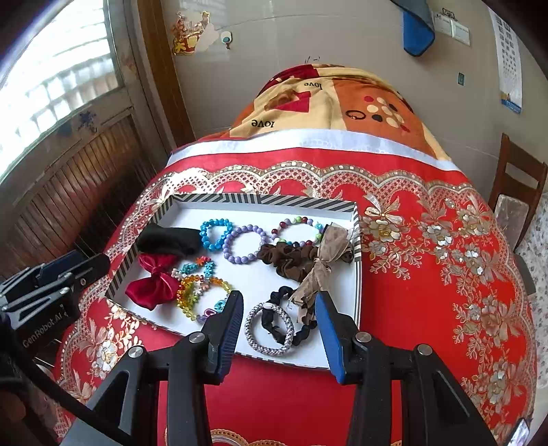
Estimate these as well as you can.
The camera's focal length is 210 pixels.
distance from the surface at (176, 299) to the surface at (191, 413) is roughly 0.238 m
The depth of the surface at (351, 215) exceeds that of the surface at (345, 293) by 0.067 m.
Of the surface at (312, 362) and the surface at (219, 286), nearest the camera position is the surface at (312, 362).
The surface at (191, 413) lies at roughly 0.041 m from the camera.
